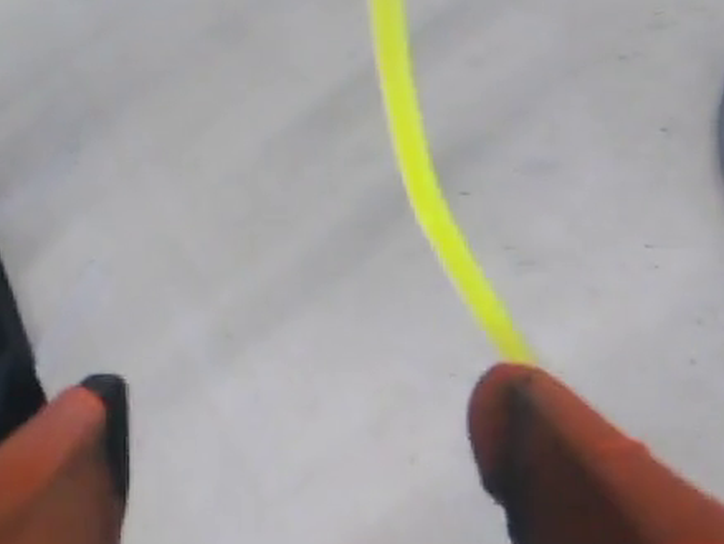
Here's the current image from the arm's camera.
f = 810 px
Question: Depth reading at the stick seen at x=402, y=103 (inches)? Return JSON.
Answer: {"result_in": 17.6}

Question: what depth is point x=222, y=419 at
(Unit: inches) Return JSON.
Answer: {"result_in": 15.1}

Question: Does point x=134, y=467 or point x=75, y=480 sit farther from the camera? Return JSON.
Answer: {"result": "point x=134, y=467"}

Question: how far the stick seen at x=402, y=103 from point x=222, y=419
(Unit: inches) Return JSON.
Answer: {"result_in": 7.7}

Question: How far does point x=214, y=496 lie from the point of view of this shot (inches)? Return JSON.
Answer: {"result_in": 14.4}

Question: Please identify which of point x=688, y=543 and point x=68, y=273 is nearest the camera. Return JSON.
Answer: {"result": "point x=688, y=543"}

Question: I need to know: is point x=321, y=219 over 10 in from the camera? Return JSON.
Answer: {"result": true}

